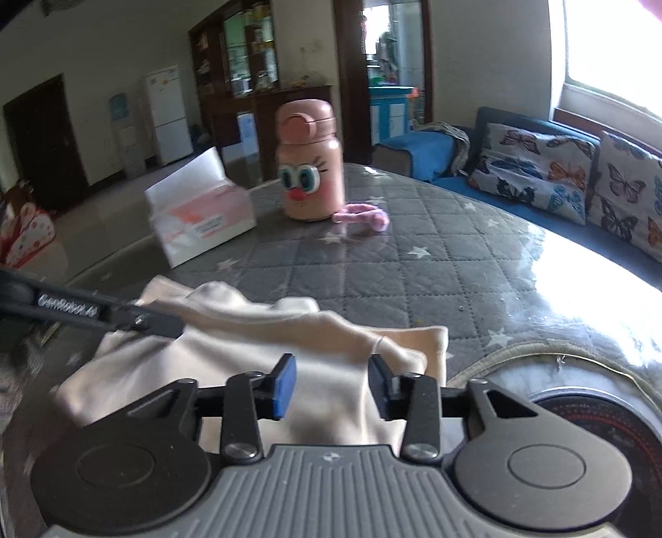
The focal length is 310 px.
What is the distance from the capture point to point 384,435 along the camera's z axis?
15.4 centimetres

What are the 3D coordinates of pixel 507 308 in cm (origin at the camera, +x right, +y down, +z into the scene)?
(16.4, 1.8, 25.0)

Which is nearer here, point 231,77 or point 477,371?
point 477,371

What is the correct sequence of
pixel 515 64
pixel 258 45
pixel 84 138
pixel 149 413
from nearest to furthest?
pixel 149 413 → pixel 515 64 → pixel 258 45 → pixel 84 138

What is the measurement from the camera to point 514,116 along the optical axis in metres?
1.26

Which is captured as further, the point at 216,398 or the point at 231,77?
the point at 231,77

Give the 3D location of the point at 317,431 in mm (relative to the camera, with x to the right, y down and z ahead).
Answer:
(-7, 78, 158)

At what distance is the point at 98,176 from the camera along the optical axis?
338.7 centimetres

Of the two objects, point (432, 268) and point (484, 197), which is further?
point (484, 197)

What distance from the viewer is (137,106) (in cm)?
325.7

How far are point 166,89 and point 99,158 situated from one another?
139.4 cm

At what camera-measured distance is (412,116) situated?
3.26m

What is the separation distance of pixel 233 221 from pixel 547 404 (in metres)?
0.38

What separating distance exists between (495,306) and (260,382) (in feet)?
0.77

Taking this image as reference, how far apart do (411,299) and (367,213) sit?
13.1 centimetres

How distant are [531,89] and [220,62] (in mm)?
3877

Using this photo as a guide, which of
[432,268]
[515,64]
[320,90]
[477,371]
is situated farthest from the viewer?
[320,90]

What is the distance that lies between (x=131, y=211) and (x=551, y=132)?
3600 millimetres

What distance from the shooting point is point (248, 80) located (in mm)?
3570

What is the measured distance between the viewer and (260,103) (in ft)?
6.62

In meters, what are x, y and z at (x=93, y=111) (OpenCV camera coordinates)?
(-3.359, -2.525, 2.859)

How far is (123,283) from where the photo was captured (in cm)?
32.8

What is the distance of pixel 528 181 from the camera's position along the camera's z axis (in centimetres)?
114.7
